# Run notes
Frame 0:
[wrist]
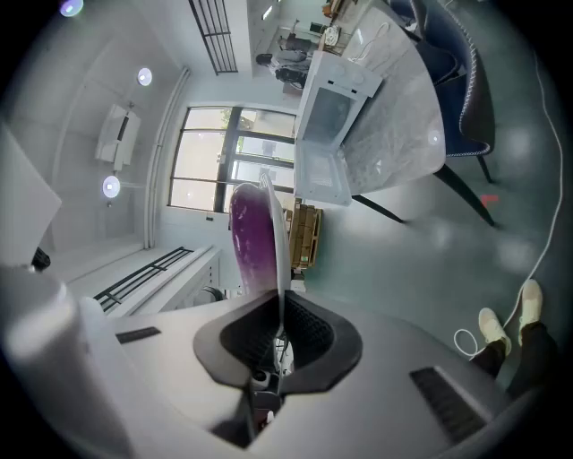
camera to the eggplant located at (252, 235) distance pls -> Approximately 0.1 metres.
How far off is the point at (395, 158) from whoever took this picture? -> Estimated at 0.3 metres.
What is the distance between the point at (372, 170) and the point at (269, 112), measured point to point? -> Around 4.5 metres.
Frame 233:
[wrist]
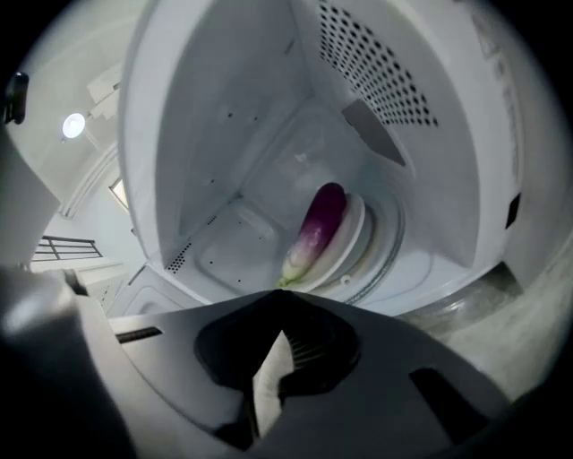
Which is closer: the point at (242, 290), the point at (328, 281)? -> The point at (328, 281) sits closer.
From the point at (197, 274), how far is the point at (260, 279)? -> It's about 0.1 metres.
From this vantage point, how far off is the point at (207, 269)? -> I'd say 0.2 metres.
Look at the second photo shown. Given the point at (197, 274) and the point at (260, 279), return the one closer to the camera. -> The point at (197, 274) is the nearer one.
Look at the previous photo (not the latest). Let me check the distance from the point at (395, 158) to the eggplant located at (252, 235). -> Roughly 0.4 metres.
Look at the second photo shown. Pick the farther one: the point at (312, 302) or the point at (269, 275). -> That would be the point at (269, 275).
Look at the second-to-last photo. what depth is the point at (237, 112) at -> Close to 3.2 metres.
